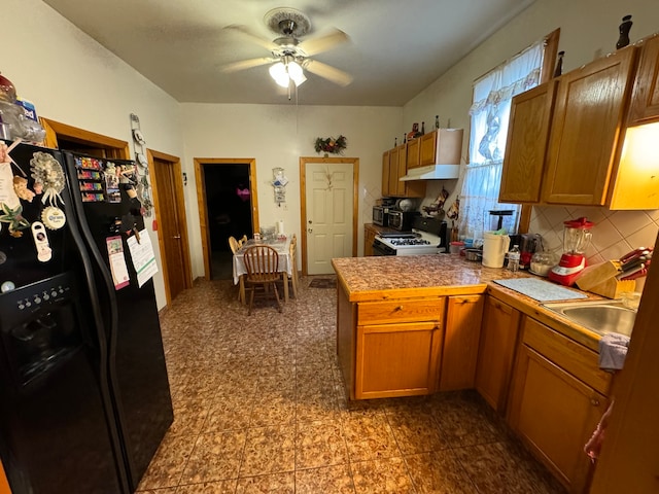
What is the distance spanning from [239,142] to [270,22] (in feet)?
7.90

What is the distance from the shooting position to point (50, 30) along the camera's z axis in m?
1.88

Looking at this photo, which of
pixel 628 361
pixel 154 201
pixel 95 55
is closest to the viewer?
pixel 628 361

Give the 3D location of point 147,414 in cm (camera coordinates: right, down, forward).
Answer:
(-97, 89, 148)

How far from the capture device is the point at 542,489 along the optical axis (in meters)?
1.40

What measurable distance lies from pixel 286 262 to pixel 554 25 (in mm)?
3037

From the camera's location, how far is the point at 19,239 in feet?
2.78

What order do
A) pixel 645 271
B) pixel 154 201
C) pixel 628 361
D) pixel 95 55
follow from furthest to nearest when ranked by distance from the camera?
pixel 154 201, pixel 95 55, pixel 645 271, pixel 628 361

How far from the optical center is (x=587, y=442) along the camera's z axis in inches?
46.9

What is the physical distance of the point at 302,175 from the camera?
448 cm

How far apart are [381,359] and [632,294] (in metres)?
1.37

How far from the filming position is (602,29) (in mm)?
1577

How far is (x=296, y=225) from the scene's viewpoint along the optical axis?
4660 mm

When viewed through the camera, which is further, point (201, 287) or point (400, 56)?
point (201, 287)

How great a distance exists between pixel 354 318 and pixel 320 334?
1.29 m

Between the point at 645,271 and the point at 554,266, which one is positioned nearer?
the point at 645,271

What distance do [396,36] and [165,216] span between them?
10.9 ft

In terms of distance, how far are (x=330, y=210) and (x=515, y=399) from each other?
11.8 ft

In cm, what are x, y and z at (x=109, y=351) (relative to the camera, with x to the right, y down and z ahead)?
(-93, 44, 118)

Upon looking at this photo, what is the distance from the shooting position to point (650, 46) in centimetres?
113

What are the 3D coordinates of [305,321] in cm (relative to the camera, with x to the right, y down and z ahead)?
(-28, 85, 316)

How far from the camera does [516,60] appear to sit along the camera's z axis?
211cm

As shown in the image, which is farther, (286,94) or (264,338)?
(286,94)
